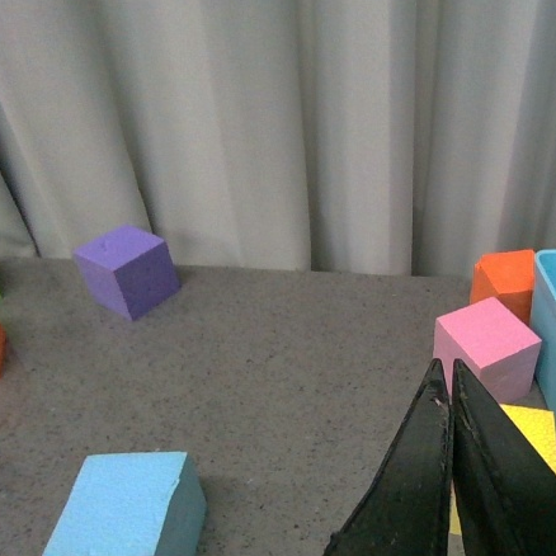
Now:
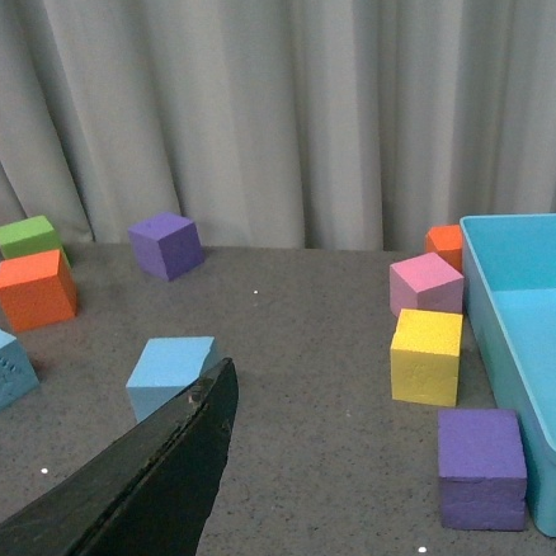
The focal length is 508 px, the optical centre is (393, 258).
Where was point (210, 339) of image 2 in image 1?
[180, 456]
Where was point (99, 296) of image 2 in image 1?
[36, 344]
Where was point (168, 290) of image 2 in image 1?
[130, 335]
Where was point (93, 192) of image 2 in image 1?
[31, 195]
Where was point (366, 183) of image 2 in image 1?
[394, 191]
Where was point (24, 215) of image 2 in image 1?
out of view
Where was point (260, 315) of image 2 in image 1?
[255, 378]
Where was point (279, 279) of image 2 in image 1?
[280, 320]
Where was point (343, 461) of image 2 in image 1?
out of view
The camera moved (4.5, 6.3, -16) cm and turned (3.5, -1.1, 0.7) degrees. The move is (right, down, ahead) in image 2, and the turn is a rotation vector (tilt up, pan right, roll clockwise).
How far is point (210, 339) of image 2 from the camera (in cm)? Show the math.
In image 1: (180, 456)
Lens distortion: small
With the camera's turn undone = (180, 456) rotated by (-3.5, 1.1, -0.7) degrees = (189, 494)
Shift in y = 494 − 339 = 155 px
Pixels from centre = 494 − 258 = 236 px
Depth = (focal length × move down − pixels from centre × move ahead) ÷ shift = (508 × 6.3 − 236 × (-16)) ÷ 155 = (3200.4 − (-3776)) ÷ 155 = 6976.4 ÷ 155 = 45.0 cm
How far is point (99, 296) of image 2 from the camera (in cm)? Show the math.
In image 1: (36, 344)
Lens distortion: small
With the camera's turn undone = (36, 344) rotated by (-3.5, 1.1, -0.7) degrees = (47, 379)
Shift in y = 379 − 296 = 83 px
Pixels from centre = 379 − 258 = 121 px
Depth = (focal length × move down − pixels from centre × move ahead) ÷ shift = (508 × 6.3 − 121 × (-16)) ÷ 83 = (3200.4 − (-1936)) ÷ 83 = 5136.4 ÷ 83 = 61.9 cm
